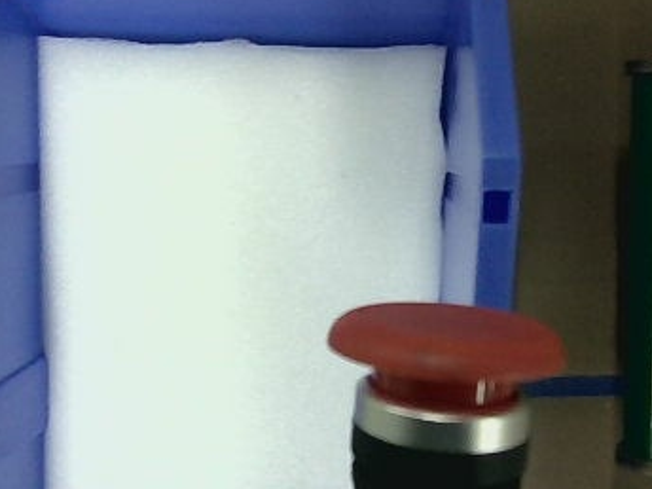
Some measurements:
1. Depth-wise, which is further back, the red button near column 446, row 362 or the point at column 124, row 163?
point at column 124, row 163
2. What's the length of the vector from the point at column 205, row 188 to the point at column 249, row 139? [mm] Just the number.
29
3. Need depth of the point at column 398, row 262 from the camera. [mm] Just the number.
389
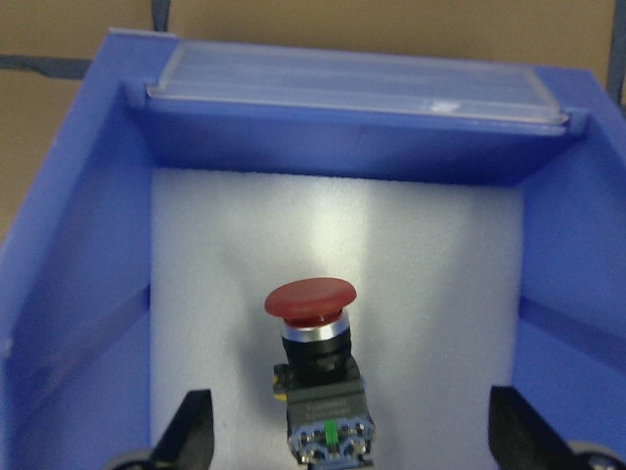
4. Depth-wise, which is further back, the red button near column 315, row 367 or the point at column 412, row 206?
point at column 412, row 206
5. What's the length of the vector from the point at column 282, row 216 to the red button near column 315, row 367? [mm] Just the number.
68
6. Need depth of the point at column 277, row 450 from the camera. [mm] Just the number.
220
